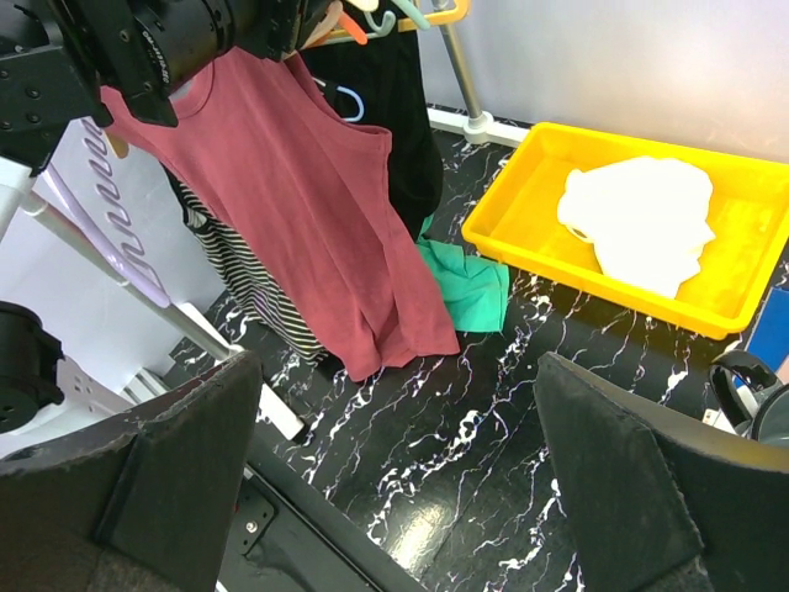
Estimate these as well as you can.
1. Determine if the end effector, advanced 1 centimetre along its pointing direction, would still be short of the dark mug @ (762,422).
Yes.
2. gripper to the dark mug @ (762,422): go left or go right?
Measured against the claw, the dark mug @ (762,422) lies right.
